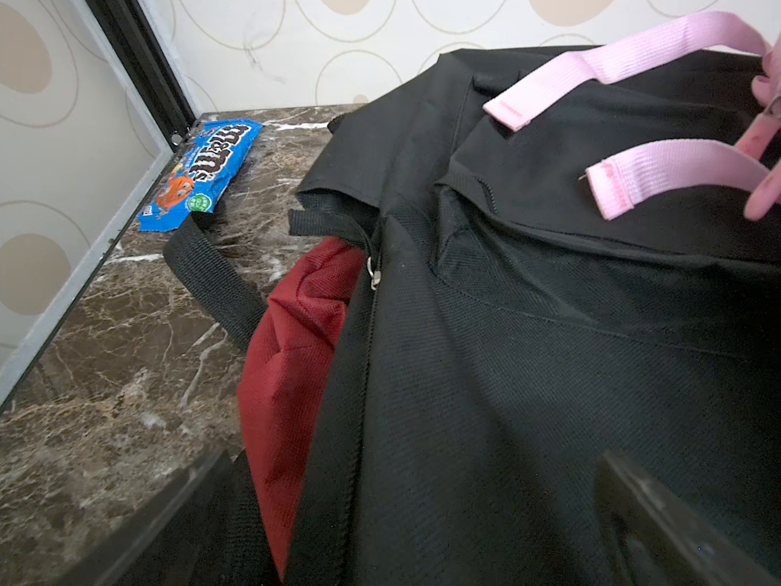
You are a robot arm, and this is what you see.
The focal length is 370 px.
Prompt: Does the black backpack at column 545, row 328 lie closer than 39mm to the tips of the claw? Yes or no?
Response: No.

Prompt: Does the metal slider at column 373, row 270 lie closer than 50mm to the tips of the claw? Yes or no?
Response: No.

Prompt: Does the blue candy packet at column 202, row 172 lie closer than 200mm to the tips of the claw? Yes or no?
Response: No.

